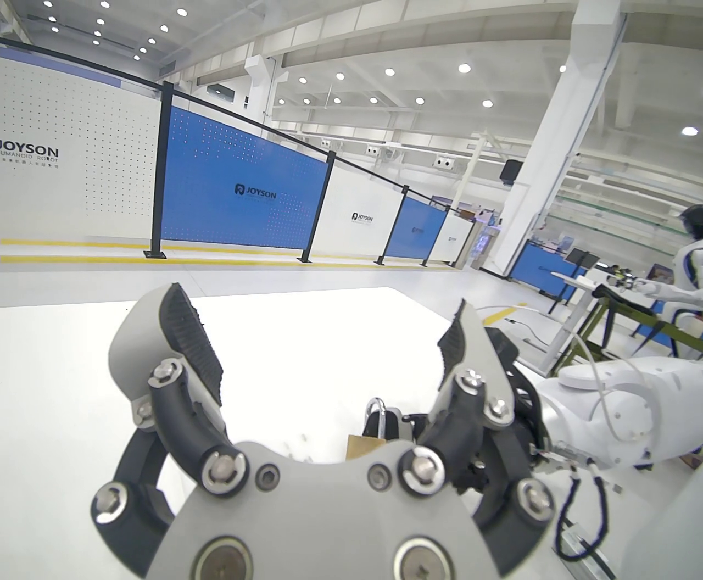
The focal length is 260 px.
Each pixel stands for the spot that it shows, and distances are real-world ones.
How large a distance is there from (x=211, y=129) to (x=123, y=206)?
2.644ft

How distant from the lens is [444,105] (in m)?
5.952

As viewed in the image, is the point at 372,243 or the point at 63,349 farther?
the point at 372,243

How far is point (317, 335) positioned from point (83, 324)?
0.360 m

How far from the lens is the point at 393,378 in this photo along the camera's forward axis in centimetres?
45.4

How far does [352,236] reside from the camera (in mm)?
3329

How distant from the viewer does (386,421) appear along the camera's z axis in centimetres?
27.7

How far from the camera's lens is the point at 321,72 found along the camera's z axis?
6.573 meters

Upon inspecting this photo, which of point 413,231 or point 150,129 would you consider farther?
point 413,231

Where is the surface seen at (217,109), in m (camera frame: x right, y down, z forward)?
(-0.830, -1.320, 1.819)

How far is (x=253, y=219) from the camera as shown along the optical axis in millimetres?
2347

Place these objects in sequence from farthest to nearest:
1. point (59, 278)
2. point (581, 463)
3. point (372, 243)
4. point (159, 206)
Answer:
point (372, 243), point (159, 206), point (59, 278), point (581, 463)

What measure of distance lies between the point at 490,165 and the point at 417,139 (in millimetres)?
1823

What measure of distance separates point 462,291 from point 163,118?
12.977 feet

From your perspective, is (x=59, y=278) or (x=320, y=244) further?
(x=320, y=244)

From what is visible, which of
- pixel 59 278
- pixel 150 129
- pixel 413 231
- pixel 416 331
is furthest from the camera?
pixel 413 231

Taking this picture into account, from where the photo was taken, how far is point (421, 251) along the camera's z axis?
14.982 feet

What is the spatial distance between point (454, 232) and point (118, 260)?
5015mm

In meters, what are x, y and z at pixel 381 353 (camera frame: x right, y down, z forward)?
(0.096, 0.119, 0.517)

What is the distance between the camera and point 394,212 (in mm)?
3627

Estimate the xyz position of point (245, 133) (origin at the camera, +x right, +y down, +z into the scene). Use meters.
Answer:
(-0.675, -1.230, 1.976)

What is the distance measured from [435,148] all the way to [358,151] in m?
1.851

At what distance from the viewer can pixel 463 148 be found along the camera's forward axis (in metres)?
5.909
